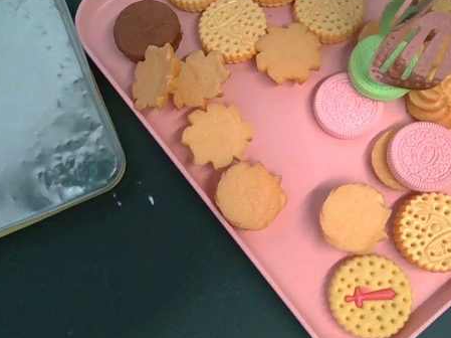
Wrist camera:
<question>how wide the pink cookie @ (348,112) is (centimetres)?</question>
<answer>About 4.0 centimetres.</answer>
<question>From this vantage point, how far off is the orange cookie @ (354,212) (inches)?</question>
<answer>The orange cookie @ (354,212) sits about 10.0 inches away.</answer>
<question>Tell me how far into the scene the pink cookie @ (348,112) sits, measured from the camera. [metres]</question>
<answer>Roughly 0.276 metres.</answer>
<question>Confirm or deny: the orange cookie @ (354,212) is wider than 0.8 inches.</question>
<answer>Yes.</answer>
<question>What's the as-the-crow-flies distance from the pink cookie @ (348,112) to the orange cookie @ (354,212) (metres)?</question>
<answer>Looks like 0.066 metres.</answer>
